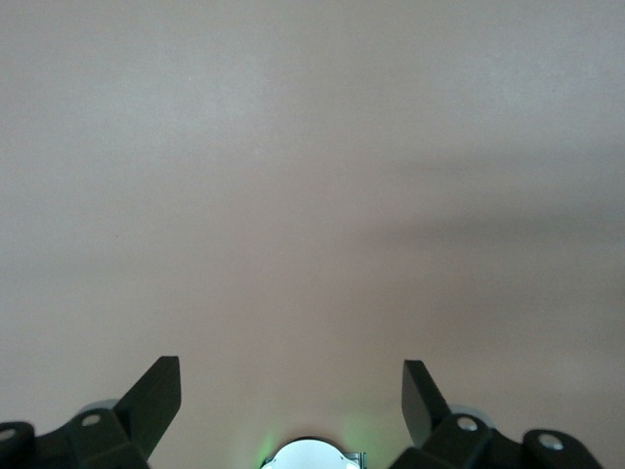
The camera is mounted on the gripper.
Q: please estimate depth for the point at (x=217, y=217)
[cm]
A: 58.5 centimetres.
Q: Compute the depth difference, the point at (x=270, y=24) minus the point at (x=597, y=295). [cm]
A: -9.8 centimetres.
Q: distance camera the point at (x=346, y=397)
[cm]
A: 67.0 centimetres.
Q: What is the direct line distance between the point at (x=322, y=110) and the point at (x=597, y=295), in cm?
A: 52.8 centimetres.
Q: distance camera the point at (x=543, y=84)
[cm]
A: 52.3 centimetres.
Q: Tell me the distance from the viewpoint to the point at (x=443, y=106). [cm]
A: 53.4 centimetres.
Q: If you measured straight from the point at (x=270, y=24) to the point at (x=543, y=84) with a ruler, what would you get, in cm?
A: 38.7 centimetres.
